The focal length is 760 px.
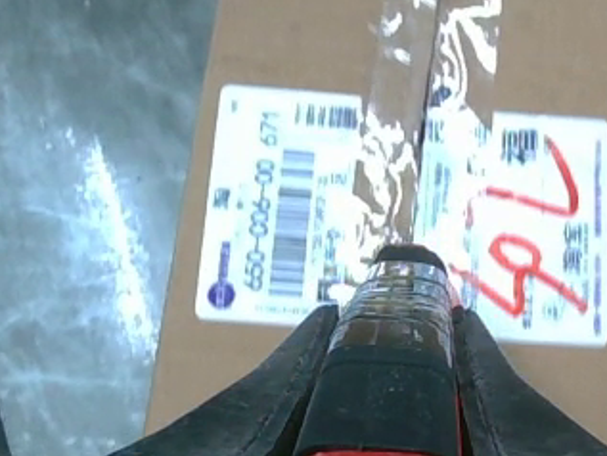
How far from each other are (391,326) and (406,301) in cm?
1.8

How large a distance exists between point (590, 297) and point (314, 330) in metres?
0.133

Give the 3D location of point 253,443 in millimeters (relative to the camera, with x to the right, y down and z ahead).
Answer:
(-5, 24, 85)

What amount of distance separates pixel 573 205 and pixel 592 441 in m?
0.170

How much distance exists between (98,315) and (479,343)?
24.6 centimetres

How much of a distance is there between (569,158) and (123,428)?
0.213 metres

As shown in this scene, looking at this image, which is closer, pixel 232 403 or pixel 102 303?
pixel 232 403

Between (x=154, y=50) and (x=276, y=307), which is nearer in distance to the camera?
(x=276, y=307)

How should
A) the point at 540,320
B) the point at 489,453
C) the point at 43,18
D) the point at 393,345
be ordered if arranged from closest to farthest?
1. the point at 489,453
2. the point at 393,345
3. the point at 540,320
4. the point at 43,18

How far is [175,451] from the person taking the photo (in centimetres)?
8.3

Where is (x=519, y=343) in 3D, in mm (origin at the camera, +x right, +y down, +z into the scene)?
(68, 36, 230)

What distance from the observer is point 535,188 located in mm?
240

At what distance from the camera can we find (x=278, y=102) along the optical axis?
251 millimetres

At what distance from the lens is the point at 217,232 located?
243 millimetres

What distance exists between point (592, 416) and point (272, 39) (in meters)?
0.160

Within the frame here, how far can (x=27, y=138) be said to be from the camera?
13.98 inches

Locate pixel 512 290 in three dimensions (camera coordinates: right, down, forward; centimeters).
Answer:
(6.6, 2.0, 23.3)

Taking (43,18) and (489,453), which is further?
(43,18)

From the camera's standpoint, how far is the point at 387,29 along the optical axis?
255mm

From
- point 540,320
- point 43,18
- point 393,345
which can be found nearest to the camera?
point 393,345

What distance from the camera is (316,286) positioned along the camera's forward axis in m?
0.237

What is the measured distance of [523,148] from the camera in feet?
0.800

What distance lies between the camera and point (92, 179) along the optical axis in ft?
1.146
